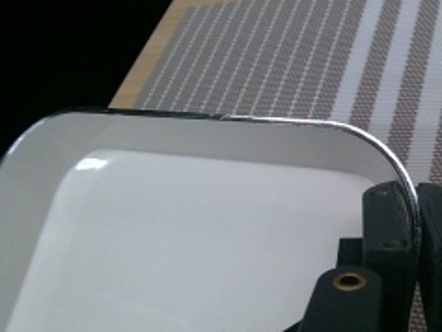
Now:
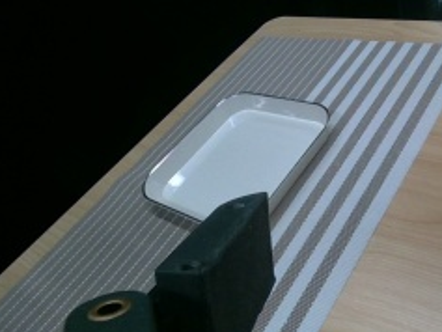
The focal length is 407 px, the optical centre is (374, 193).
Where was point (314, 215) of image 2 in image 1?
out of view
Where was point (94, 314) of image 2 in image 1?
on the gripper
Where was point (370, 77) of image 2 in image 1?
out of view
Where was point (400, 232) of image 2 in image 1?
out of view
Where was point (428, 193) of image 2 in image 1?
out of view
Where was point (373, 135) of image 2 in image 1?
out of view
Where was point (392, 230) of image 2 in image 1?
out of view
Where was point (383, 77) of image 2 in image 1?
out of view
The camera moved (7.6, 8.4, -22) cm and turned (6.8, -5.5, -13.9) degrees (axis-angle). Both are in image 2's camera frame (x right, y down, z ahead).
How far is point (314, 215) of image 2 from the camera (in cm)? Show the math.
In image 1: out of view, so can't triangulate
Estimated depth ≈ 32.4 cm
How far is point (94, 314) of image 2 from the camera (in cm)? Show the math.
In image 1: it moves with the camera, so can't triangulate
Estimated depth ≈ 6.2 cm
